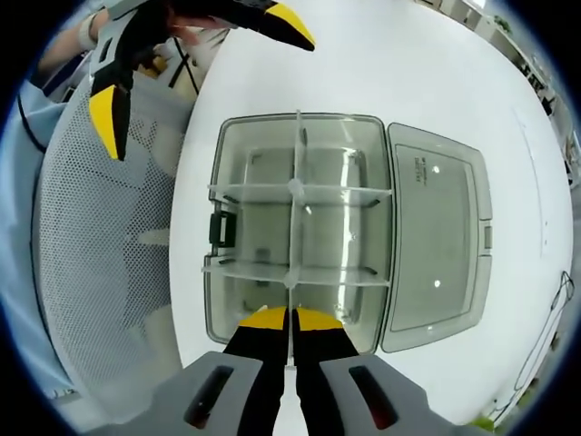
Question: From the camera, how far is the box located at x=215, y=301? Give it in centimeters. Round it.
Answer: 12 cm.

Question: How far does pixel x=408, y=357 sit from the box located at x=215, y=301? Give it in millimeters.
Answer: About 187 mm, straight-line.

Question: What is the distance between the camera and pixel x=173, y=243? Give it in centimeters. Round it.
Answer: Looks like 17 cm.

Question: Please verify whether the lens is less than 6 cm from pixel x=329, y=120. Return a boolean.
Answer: false

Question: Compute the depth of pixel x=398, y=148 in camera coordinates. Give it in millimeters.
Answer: Estimated at 119 mm.

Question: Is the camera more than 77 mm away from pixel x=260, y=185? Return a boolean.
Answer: true

